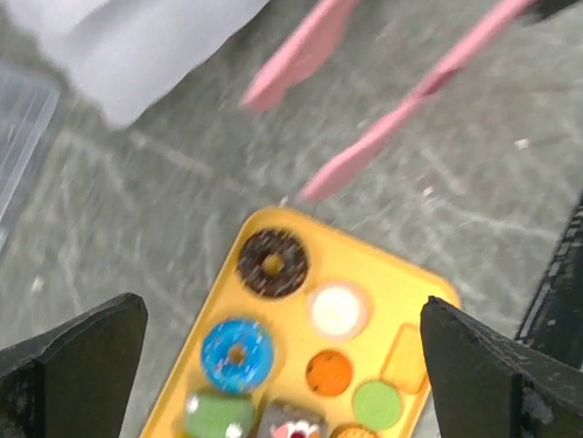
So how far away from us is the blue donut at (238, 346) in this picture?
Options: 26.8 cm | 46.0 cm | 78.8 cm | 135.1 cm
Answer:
46.0 cm
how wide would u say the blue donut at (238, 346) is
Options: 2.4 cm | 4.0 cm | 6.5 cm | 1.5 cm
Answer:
6.5 cm
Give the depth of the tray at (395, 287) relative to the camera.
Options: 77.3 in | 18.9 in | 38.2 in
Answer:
18.9 in
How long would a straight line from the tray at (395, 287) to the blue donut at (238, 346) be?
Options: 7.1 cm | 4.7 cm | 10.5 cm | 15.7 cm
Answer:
15.7 cm
